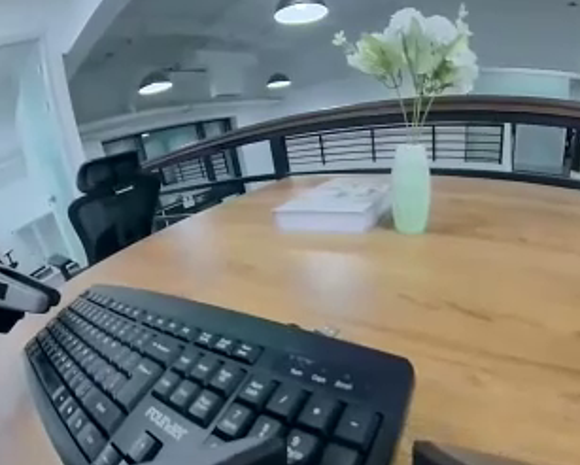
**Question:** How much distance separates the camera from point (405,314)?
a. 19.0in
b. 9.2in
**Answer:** b

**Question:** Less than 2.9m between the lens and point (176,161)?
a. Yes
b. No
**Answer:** a

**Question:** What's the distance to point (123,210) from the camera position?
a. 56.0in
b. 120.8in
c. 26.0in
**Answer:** a

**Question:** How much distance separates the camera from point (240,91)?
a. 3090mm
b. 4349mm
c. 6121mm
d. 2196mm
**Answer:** c

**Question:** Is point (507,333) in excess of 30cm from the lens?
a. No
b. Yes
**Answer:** a

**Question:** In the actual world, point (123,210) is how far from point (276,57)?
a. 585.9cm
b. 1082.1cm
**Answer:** a

